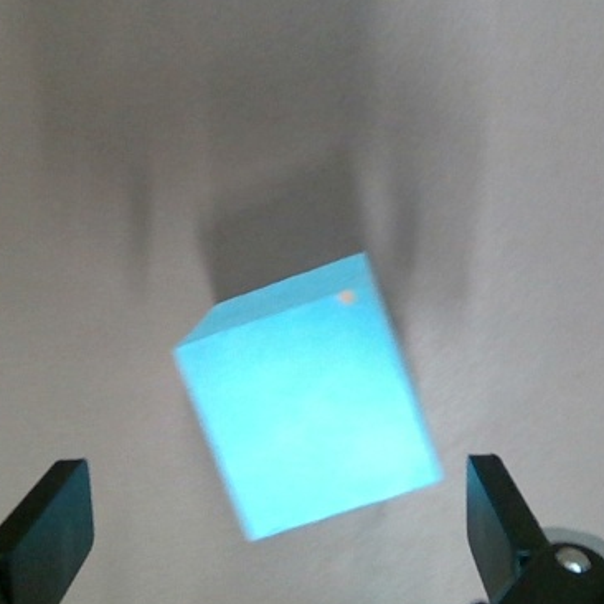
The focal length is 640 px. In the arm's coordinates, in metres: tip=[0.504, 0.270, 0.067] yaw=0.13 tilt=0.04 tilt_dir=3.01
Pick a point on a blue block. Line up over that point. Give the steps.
Blue block: at (291, 368)
Spot straight below the gripper: (284, 441)
Gap right in the image ≈ 0.002 m
Gap up in the image ≈ 0.020 m
Image right, in the arm's axes = (cos(yaw), sin(yaw)) = (cos(0.13), sin(0.13)) = (0.992, 0.130)
Image up, in the arm's axes = (-sin(yaw), cos(yaw)) = (-0.130, 0.992)
Move = gap right × image right + gap up × image up = 0.002 × (0.992, 0.130) + 0.020 × (-0.130, 0.992) = (-0.001, 0.020) m
Target = tip + move = (0.504, 0.270) + (-0.001, 0.020) = (0.503, 0.290) m
Distance to move = √((-0.001)² + 0.020²) = 0.02002 m
Lined up already (within 0.02 m)? 0.02002 ≥ 0.02, so no
